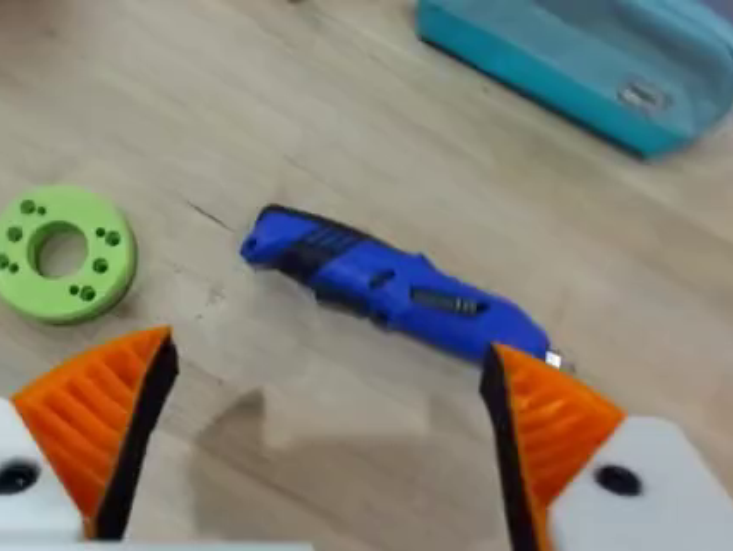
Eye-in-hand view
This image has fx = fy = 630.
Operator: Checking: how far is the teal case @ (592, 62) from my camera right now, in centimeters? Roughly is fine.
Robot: The teal case @ (592, 62) sits about 44 cm away.
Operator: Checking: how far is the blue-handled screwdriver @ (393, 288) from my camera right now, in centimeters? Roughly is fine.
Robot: The blue-handled screwdriver @ (393, 288) sits about 39 cm away.
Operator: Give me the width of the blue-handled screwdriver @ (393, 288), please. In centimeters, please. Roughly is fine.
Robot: Around 5 cm across.
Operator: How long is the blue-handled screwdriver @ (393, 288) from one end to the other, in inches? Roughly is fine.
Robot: I make the blue-handled screwdriver @ (393, 288) about 8 in.
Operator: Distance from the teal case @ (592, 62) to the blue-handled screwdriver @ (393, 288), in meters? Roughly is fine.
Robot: Around 0.22 m.
